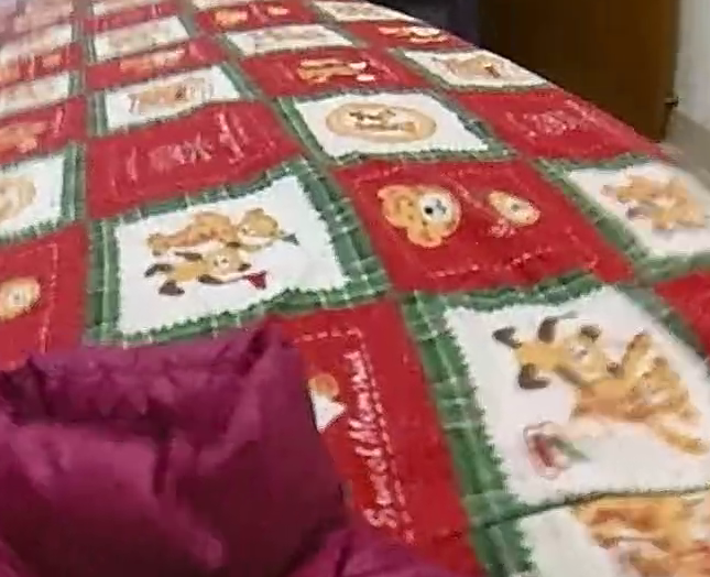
(1) At what distance from the camera does the point at x=607, y=343 appear (millimeters)? Roughly is fine.
Solution: 176
(2) From the camera, how far is the point at x=166, y=225 (millimeters)? Roughly is fine.
Solution: 235
(3) Given 90 millimeters, is the point at x=332, y=274 nearer the camera than that? Write 1 for yes and 0 for no.
Solution: 0
(4) Quick check: how far is the point at x=166, y=225 from the point at x=332, y=274 (millimeters)? Roughly is fine.
Solution: 70
(5) Range to the point at x=331, y=214 (millimeters)? Roughly is fine.
Solution: 233
(6) Depth estimate for the point at x=481, y=464, please. (Unit: millimeters) Roughly is fine.
Solution: 141
